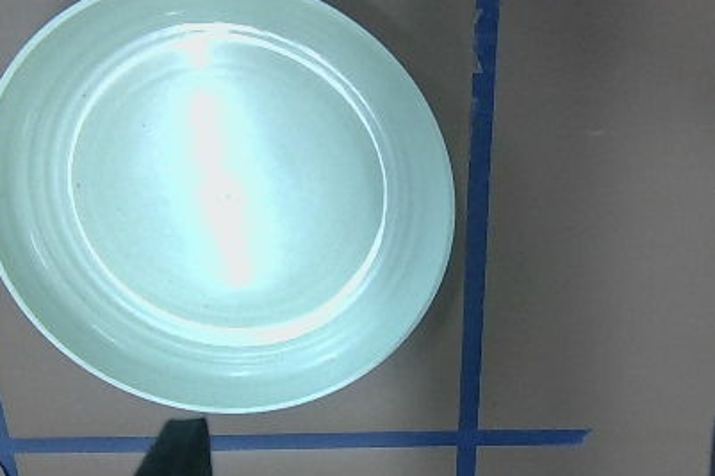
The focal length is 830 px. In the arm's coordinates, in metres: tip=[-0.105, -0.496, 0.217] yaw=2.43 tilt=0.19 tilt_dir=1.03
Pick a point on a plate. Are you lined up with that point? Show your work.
Plate: at (216, 196)
Where the gripper would land: (419, 141)
Offset right in the image ≈ -0.089 m
Offset up in the image ≈ -0.027 m
Image right, in the arm's axes = (cos(yaw), sin(yaw)) = (cos(2.43), sin(2.43)) = (-0.757, 0.653)
Image up, in the arm's axes = (-sin(yaw), cos(yaw)) = (-0.653, -0.757)
Move = offset right · image right + offset up · image up = -0.089 · (-0.757, 0.653) + (-0.027) · (-0.653, -0.757) = (0.085, -0.038) m
New position = tip + move = (-0.105, -0.496) + (0.085, -0.038) = (-0.020, -0.534) m
Length of the move = √(0.085² + (-0.038)²) = 0.093 m
Lined up (within 0.02 m)? 0.093 ≥ 0.02, so no
